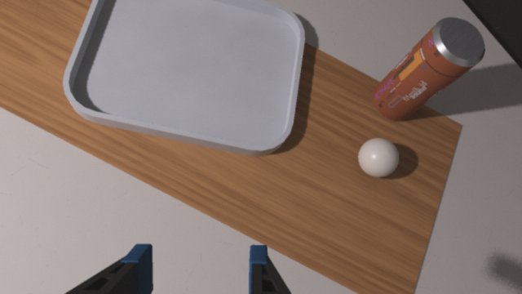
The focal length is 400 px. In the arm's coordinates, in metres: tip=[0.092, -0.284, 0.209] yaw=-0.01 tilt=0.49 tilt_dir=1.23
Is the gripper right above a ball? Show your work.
Ball: at (378, 157)
Where the gripper would land: (189, 282)
Offset right in the image ~ 0.186 m
Offset up in the image ~ 0.125 m
Image right, in the arm's axes = (cos(yaw), sin(yaw)) = (cos(-0.01), sin(-0.01)) = (1.000, -0.010)
Image up, in the arm's axes = (-sin(yaw), cos(yaw)) = (0.010, 1.000)
Move = offset right * image right + offset up * image up = 0.186 * (1.000, -0.010) + 0.125 * (0.010, 1.000) = (0.187, 0.123) m
Target = tip + move = (0.092, -0.284) + (0.187, 0.123) = (0.279, -0.161) m
Distance to move = sqrt(0.187**2 + 0.123**2) = 0.224 m
Lined up (within 0.02 m)? 0.224 >= 0.02, so no
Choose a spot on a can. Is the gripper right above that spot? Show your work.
Can: at (429, 68)
Where the gripper would land: (189, 282)
Offset right in the image ~ 0.210 m
Offset up in the image ~ 0.194 m
Image right, in the arm's axes = (cos(yaw), sin(yaw)) = (cos(-0.01), sin(-0.01)) = (1.000, -0.010)
Image up, in the arm's axes = (-sin(yaw), cos(yaw)) = (0.010, 1.000)
Move = offset right * image right + offset up * image up = 0.210 * (1.000, -0.010) + 0.194 * (0.010, 1.000) = (0.212, 0.192) m
Target = tip + move = (0.092, -0.284) + (0.212, 0.192) = (0.304, -0.092) m
Distance to move = sqrt(0.212**2 + 0.192**2) = 0.286 m
Lined up (within 0.02 m)? 0.286 >= 0.02, so no
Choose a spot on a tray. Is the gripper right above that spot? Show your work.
Tray: at (190, 71)
Where the gripper would land: (189, 282)
Offset right in the image ~ -0.015 m
Offset up in the image ~ 0.225 m
Image right, in the arm's axes = (cos(yaw), sin(yaw)) = (cos(-0.01), sin(-0.01)) = (1.000, -0.010)
Image up, in the arm's axes = (-sin(yaw), cos(yaw)) = (0.010, 1.000)
Move = offset right * image right + offset up * image up = -0.015 * (1.000, -0.010) + 0.225 * (0.010, 1.000) = (-0.013, 0.225) m
Target = tip + move = (0.092, -0.284) + (-0.013, 0.225) = (0.079, -0.059) m
Distance to move = sqrt((-0.013)**2 + 0.225**2) = 0.225 m
Lined up (within 0.02 m)? 0.225 >= 0.02, so no
